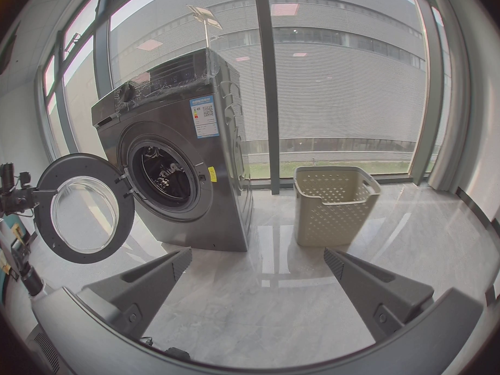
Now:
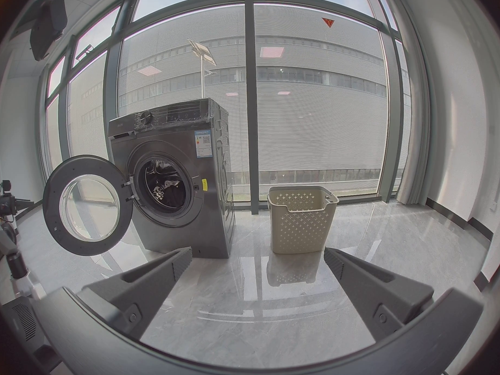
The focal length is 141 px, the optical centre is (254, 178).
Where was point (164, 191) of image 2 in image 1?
[169, 178]
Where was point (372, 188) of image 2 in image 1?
[400, 166]
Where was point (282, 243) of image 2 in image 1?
[309, 236]
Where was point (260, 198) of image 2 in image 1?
[282, 174]
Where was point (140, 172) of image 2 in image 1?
[133, 162]
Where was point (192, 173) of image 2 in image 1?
[195, 160]
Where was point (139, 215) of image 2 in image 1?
[143, 209]
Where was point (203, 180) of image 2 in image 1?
[210, 168]
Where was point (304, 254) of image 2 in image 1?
[333, 247]
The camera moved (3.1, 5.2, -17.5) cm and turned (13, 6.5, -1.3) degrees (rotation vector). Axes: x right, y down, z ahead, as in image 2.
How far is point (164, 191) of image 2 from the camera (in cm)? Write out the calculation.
In image 1: (169, 178)
Lens distortion: too large to triangulate
Depth ≈ 75.3 cm
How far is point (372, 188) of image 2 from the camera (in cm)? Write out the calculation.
In image 1: (400, 166)
Lens distortion: too large to triangulate
Depth ≈ 130.2 cm
